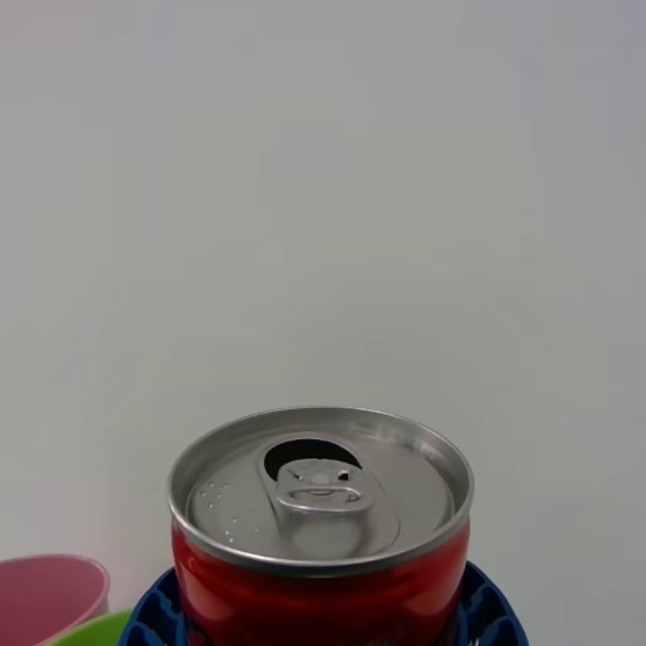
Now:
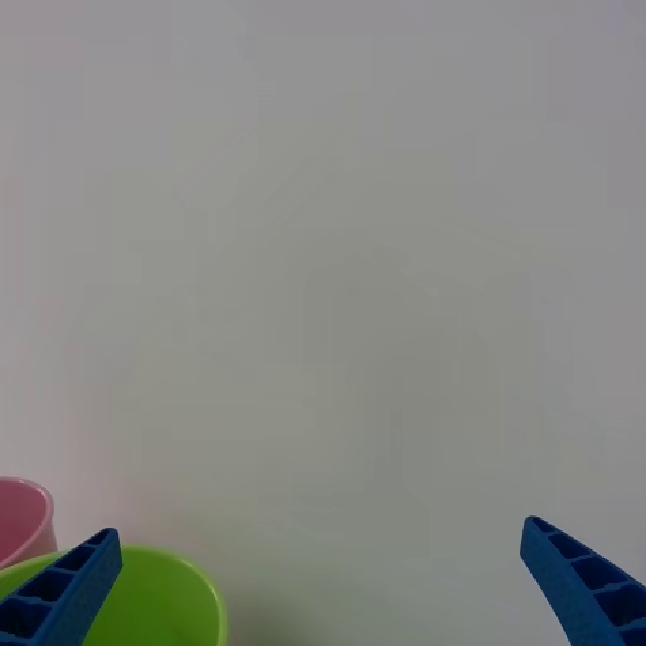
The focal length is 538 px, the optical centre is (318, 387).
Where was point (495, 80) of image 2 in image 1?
[447, 257]
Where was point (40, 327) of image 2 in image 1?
[84, 424]
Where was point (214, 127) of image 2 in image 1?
[245, 277]
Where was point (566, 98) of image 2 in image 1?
[494, 271]
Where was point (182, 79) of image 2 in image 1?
[221, 243]
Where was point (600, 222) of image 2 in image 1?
[523, 351]
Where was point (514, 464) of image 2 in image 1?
[478, 525]
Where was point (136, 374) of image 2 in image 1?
[171, 463]
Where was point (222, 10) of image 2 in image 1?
[253, 200]
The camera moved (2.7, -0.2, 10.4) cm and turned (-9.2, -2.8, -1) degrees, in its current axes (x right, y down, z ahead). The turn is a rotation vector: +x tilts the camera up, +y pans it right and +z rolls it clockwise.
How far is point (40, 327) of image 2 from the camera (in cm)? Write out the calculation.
Match in image 1: (84, 424)
Lens distortion: small
Corrected for the turn = (84, 424) rotated by (9.2, 2.8, 1) degrees = (114, 334)
Parallax in x = 114 - 40 = 74 px
Pixels from centre = 114 - 318 = -204 px
Depth = (focal length * move right - pixels from centre * move ahead) / parallax = (538 * 2.7 - (-204) * 10.4) / 74 = (1452.6 - (-2121.6)) / 74 = 3574.2 / 74 = 48.3 cm
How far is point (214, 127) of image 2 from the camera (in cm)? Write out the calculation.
Match in image 1: (245, 277)
Lens distortion: small
Corrected for the turn = (245, 277) rotated by (9.2, 2.8, 1) degrees = (272, 183)
Parallax in x = 272 - 214 = 58 px
Pixels from centre = 272 - 318 = -46 px
Depth = (focal length * move right - pixels from centre * move ahead) / parallax = (538 * 2.7 - (-46) * 10.4) / 58 = (1452.6 - (-478.4)) / 58 = 1931 / 58 = 33.3 cm
